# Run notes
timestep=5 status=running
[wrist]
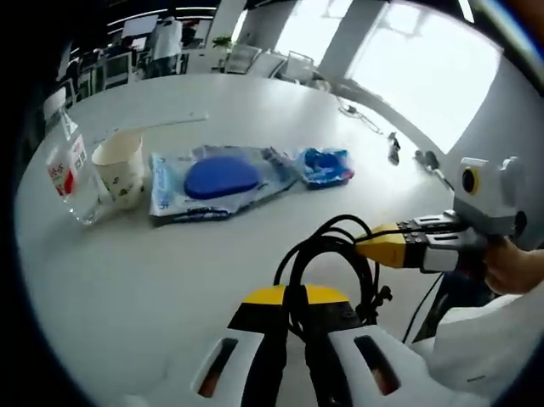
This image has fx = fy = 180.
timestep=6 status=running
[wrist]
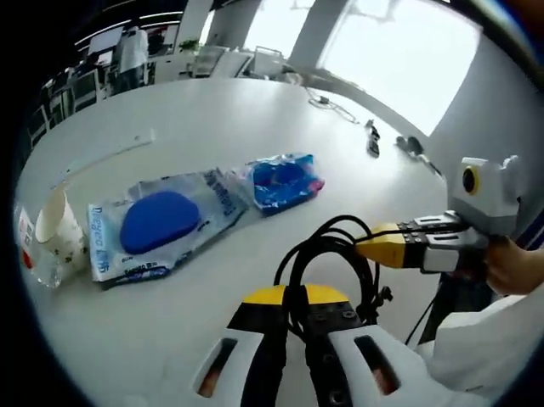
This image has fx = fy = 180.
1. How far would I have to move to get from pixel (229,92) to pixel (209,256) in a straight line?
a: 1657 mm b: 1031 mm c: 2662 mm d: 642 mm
d
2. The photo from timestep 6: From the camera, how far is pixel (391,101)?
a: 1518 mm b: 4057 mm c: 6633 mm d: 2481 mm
a
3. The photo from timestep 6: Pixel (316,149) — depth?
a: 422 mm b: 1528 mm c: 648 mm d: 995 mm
a
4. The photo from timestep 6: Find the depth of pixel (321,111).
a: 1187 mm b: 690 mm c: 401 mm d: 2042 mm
b
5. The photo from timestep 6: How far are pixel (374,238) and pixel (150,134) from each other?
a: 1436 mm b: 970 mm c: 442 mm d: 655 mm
c
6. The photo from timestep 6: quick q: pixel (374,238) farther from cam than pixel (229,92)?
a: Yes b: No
b
